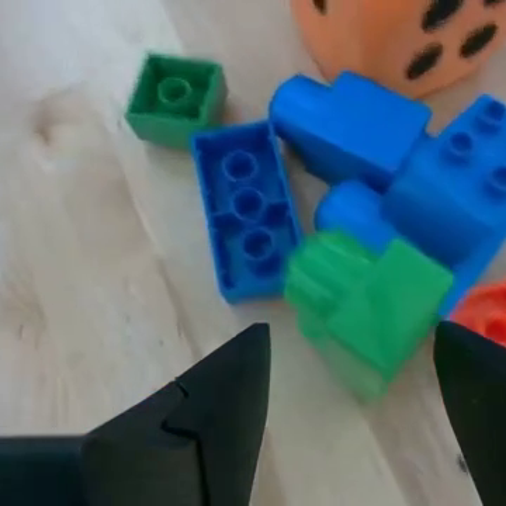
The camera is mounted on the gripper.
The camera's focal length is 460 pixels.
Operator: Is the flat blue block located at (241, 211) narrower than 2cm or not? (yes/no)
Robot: No.
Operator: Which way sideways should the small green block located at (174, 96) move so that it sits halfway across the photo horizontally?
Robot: Right.
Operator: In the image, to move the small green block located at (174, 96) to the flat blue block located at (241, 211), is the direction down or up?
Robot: Down.
